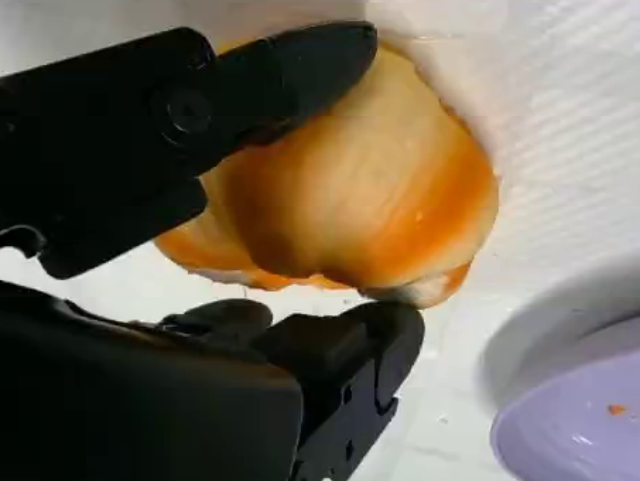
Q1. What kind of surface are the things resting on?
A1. They are resting on a white surface.

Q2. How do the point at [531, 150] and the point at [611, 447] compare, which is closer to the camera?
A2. The point at [531, 150].

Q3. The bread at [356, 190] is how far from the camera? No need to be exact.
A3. About 0.13 meters.

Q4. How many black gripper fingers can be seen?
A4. There are two black gripper fingers.

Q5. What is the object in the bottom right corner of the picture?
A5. a light purple dish or bowl

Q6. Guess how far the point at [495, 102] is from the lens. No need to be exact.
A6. About 0.14 meters.

